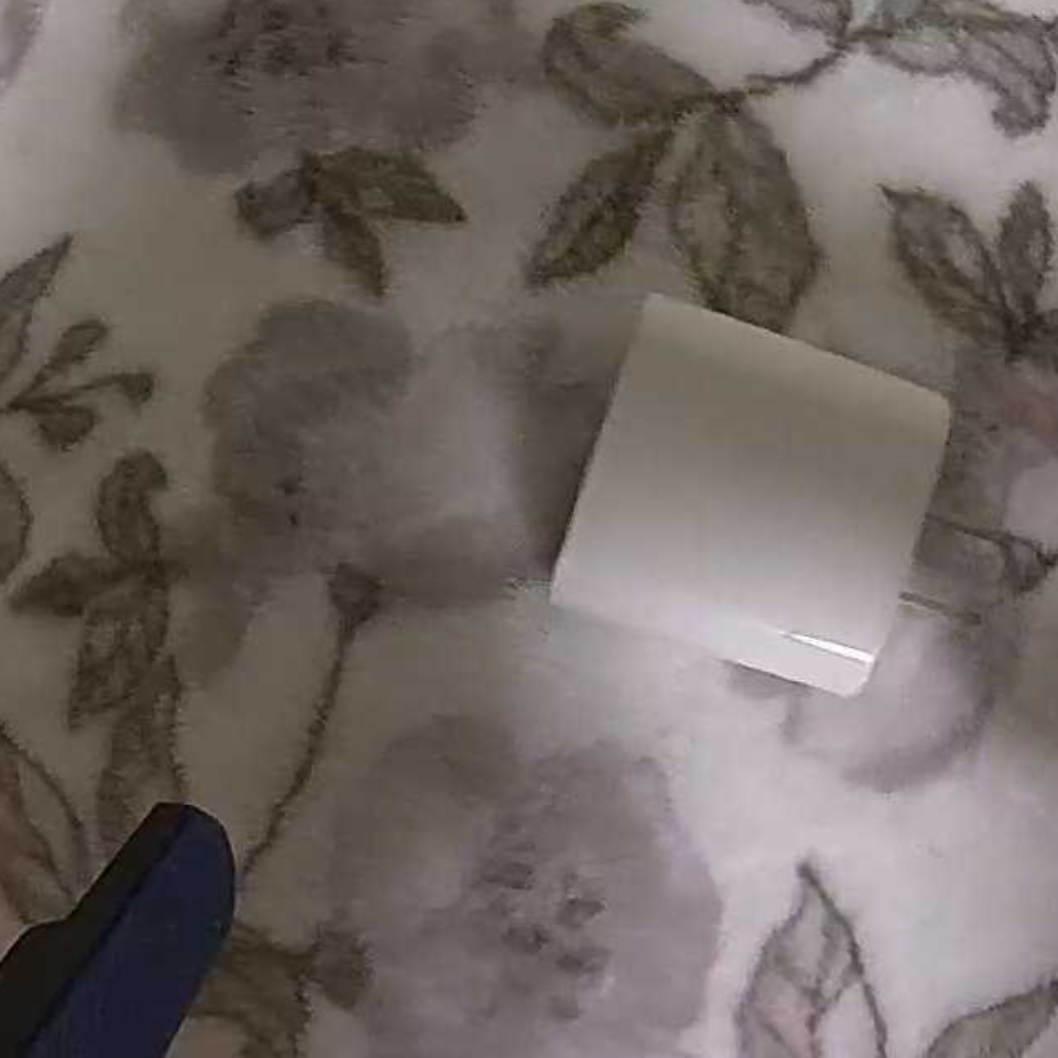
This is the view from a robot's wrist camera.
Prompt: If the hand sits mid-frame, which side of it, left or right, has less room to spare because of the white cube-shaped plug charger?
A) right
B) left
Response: A) right

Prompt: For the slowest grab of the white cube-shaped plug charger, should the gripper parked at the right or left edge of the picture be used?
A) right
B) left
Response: B) left

